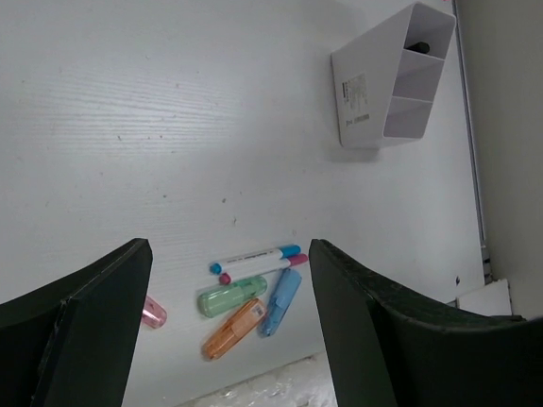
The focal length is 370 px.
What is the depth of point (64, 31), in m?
0.34
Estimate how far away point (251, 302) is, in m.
0.42
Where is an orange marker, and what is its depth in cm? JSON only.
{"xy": [244, 321], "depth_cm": 40.9}
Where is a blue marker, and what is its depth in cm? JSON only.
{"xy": [288, 285], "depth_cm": 44.4}
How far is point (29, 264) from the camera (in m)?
0.32
